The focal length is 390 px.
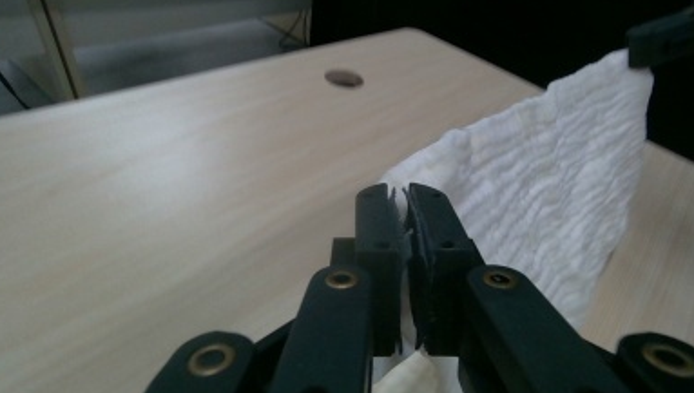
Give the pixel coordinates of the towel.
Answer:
(559, 176)

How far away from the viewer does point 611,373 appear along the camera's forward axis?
49 millimetres

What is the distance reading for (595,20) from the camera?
2.630 ft

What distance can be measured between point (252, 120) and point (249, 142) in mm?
37

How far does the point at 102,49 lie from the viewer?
165.7 centimetres

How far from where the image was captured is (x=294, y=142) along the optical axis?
376mm

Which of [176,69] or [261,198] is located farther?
[176,69]

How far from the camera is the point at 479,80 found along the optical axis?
1.808ft

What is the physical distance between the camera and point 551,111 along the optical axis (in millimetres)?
223

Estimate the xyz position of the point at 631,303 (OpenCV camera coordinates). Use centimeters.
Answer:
(21.7, 8.2, 29.1)

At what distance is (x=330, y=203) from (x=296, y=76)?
215 millimetres

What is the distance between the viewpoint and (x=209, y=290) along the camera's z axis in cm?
24.8

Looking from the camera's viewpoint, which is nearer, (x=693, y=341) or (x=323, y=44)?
(x=693, y=341)

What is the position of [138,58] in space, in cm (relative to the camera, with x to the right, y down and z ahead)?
(-87.5, -57.9, 166.8)

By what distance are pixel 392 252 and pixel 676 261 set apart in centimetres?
38.1

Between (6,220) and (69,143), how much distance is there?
0.09 meters

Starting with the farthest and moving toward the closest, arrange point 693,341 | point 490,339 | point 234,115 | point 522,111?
point 234,115
point 693,341
point 522,111
point 490,339

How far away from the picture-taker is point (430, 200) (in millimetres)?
106
